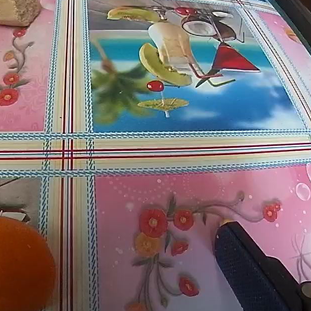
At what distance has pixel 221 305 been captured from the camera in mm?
107

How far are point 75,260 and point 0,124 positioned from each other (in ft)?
0.24

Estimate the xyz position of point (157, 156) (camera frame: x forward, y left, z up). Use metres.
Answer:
(0.138, -0.001, -0.001)

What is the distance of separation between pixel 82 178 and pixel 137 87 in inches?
2.40

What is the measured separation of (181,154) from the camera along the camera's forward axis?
0.464ft

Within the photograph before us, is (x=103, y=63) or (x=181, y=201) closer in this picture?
(x=181, y=201)

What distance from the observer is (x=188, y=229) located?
0.400 feet

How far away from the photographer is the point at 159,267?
0.11m

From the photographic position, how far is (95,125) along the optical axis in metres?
0.14

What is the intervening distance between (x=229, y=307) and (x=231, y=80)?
0.12 meters

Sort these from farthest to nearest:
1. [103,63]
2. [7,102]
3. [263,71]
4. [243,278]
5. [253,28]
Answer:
[253,28]
[263,71]
[103,63]
[7,102]
[243,278]

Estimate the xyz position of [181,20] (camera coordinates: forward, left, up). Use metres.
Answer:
(0.204, -0.022, 0.095)

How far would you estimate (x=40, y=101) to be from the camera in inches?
5.62

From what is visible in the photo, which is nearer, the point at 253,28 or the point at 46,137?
the point at 46,137

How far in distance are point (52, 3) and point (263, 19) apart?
0.562 ft

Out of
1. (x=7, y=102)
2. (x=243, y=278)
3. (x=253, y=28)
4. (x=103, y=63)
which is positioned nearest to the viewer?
(x=243, y=278)

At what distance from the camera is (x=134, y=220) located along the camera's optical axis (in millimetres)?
120

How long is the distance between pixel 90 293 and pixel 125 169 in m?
0.05

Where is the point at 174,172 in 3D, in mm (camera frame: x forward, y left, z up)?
(135, -8, -8)

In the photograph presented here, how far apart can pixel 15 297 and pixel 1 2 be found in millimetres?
164

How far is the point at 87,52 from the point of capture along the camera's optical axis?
0.17m

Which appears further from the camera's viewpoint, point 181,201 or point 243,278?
point 181,201

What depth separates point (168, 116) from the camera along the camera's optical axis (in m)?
0.15
